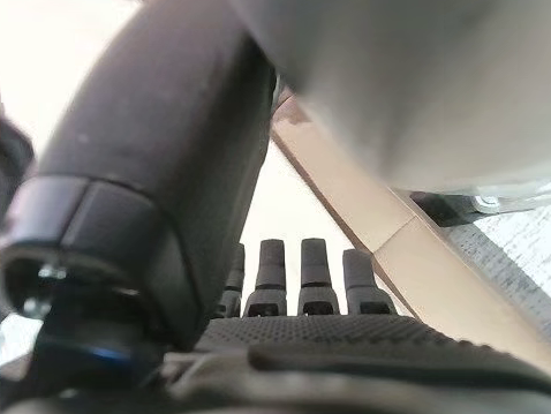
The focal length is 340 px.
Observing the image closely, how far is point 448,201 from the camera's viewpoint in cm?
54.4

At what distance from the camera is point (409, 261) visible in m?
0.38

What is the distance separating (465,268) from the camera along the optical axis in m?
0.36

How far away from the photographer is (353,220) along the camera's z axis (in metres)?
0.40

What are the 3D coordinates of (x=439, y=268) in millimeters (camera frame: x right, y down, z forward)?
(172, 65, 367)

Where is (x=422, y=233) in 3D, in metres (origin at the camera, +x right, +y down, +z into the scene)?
(0.161, 0.029, 0.384)

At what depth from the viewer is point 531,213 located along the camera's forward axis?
522mm

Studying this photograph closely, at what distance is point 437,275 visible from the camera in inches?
14.37

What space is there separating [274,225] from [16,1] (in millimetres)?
462

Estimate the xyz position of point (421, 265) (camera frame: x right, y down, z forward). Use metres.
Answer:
(0.156, 0.063, 0.373)

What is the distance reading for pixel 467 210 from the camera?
0.54m

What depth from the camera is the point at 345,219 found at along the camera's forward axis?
0.40 metres

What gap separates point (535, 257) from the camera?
1.708 feet
